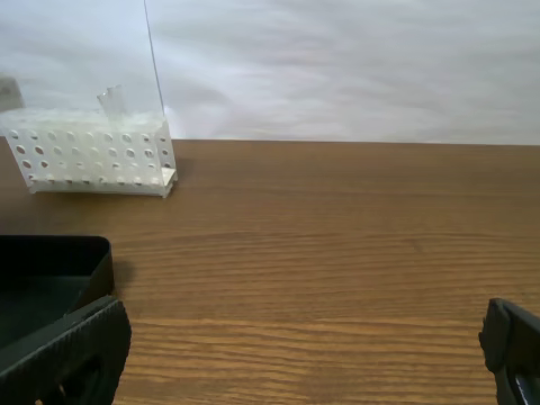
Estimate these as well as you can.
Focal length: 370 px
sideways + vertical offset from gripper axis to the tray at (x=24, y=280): left by 263 mm, then down by 147 mm
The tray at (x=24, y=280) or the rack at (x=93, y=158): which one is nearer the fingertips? the tray
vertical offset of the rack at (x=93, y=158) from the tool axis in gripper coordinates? down by 86 mm
